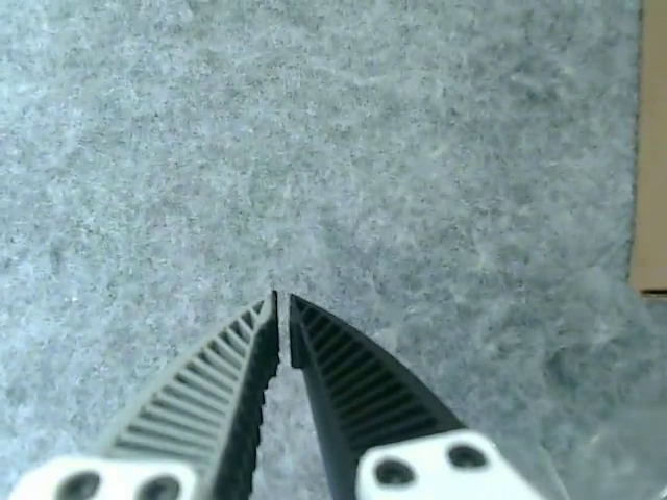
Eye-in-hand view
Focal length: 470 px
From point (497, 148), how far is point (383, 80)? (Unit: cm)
5.0 centimeters.
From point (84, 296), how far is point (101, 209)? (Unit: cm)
3.4 centimeters.
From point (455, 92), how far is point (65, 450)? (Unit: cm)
19.6 centimeters.
